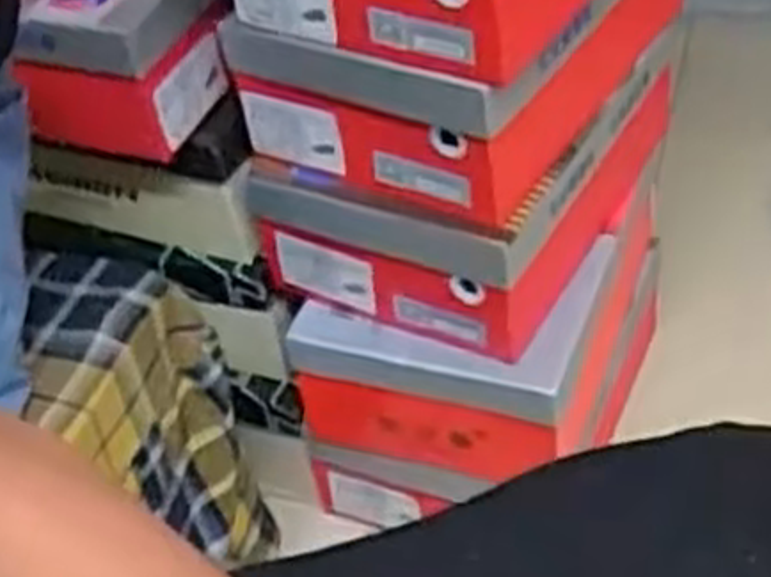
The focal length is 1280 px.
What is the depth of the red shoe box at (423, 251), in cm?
95.4
